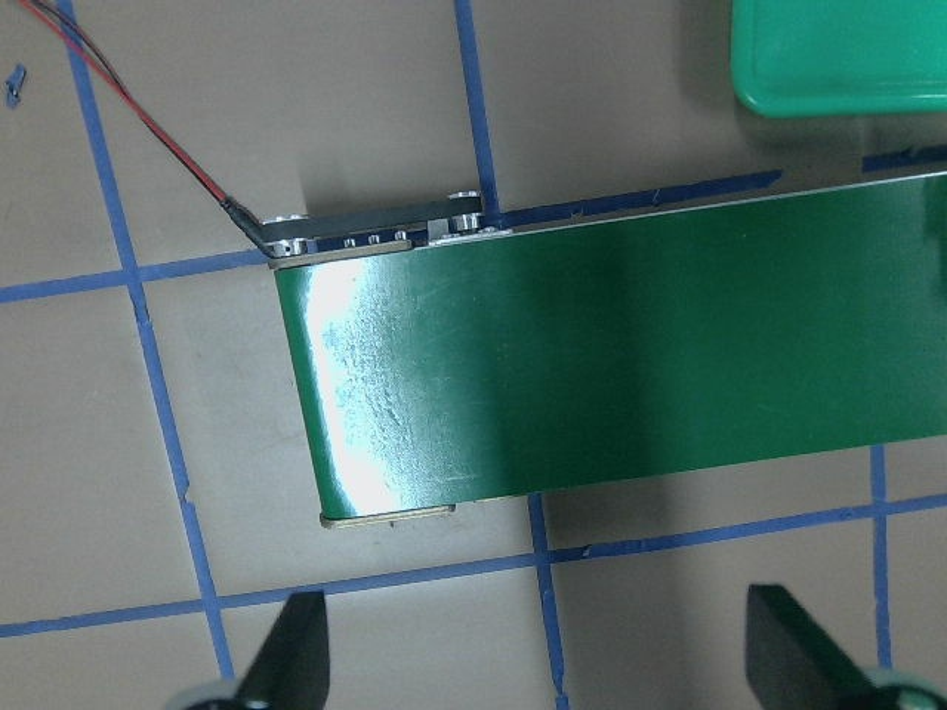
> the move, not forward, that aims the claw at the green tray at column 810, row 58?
Correction is 19.1 centimetres to the right and 21.1 centimetres up.
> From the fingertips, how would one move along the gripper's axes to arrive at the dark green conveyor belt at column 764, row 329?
To get to the dark green conveyor belt at column 764, row 329: 14.6 centimetres to the right, 4.8 centimetres up and 23.3 centimetres forward.
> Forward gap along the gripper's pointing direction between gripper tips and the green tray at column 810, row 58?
It's 29.0 centimetres.
